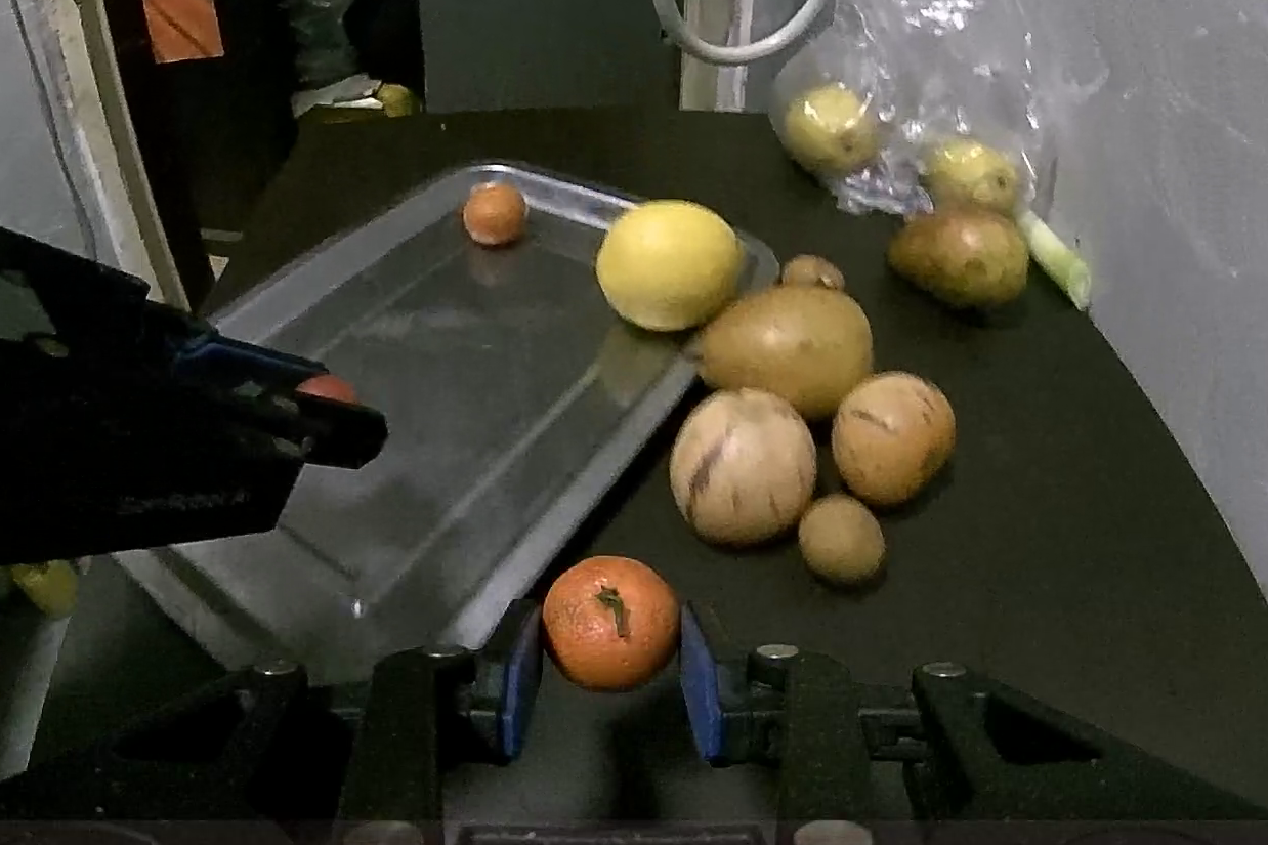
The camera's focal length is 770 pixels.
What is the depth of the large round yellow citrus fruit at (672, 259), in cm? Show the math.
Real size ≈ 6.0 cm
Edges: (619, 314), (717, 215)
Size in the image = √((717 - 619)² + (314 - 215)²) = 139 px
Depth = focal length × real size / size in the image = 770 × 6.0 / 139 = 33.2 cm
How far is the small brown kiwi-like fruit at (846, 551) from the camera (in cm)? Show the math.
Real size ≈ 3.1 cm
Edges: (824, 497), (859, 584)
Size in the image = √((859 - 824)² + (584 - 497)²) = 94 px
Depth = focal length × real size / size in the image = 770 × 3.1 / 94 = 25.4 cm
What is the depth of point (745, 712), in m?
0.102
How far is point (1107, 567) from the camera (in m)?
0.253
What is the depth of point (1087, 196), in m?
0.363
